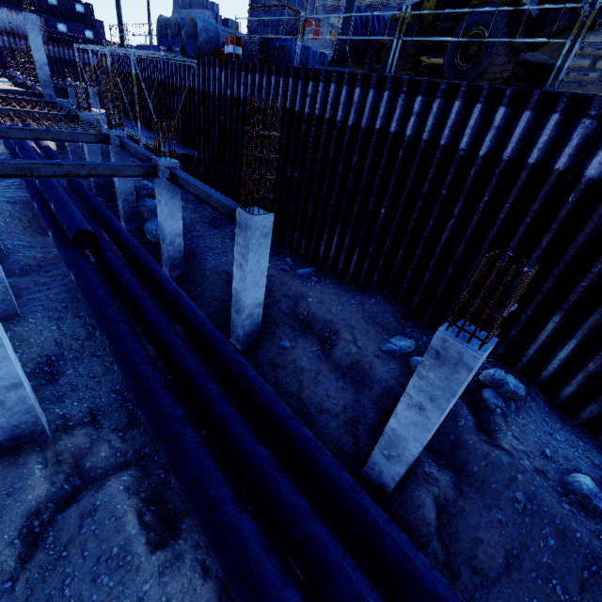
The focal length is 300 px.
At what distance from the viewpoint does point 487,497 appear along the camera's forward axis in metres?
5.52

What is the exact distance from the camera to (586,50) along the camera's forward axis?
6.06 meters

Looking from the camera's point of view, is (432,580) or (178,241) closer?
(432,580)

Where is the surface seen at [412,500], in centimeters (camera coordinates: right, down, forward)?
(201, 361, 543)

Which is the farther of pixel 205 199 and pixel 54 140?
pixel 54 140

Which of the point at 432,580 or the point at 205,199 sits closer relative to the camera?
the point at 432,580

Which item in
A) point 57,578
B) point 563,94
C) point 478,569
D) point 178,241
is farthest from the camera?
point 178,241

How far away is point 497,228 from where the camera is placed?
23.1 feet

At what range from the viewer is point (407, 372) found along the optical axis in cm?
747

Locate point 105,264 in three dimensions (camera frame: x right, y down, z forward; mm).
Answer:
(-6018, -1117, 9281)

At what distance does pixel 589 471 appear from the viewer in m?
5.98

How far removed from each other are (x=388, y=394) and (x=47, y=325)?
394 inches

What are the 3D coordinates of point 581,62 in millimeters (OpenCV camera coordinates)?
(5724, -4861, 6137)

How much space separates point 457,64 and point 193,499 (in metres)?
12.2

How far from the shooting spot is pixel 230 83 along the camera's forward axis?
1276 centimetres

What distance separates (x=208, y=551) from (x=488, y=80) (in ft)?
42.3

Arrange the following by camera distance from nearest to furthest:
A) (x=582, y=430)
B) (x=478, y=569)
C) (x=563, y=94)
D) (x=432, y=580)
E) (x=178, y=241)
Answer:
(x=432, y=580)
(x=478, y=569)
(x=563, y=94)
(x=582, y=430)
(x=178, y=241)

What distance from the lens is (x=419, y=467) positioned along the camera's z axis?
228 inches

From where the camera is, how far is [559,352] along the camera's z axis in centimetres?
681

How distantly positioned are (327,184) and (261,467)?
28.9 ft

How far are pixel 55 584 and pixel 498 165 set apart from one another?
11008mm

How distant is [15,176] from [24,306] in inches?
172

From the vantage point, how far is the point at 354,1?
890 cm
